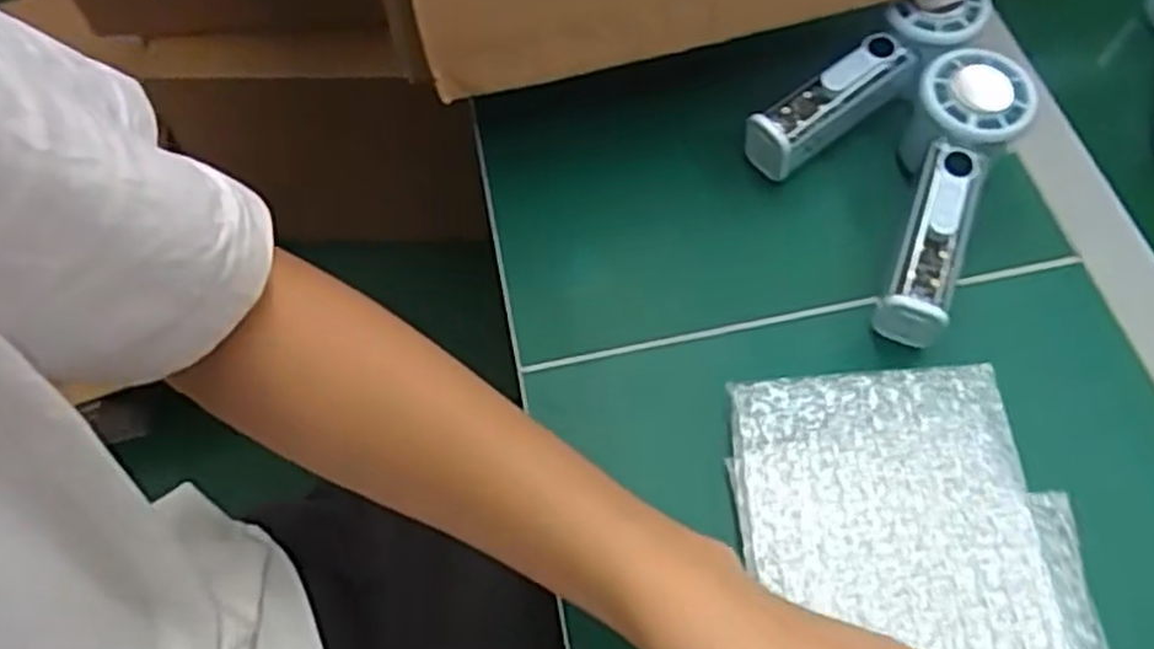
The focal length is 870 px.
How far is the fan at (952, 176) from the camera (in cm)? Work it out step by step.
Opposite edges: (998, 53), (879, 336)
Real span ≈ 15.7 cm
Apparent span = √((998 − 879)² + (336 − 53)²) = 307 px
Depth = focal length × real span ÷ apparent span = 870 × 15.7 ÷ 307 = 44.5 cm
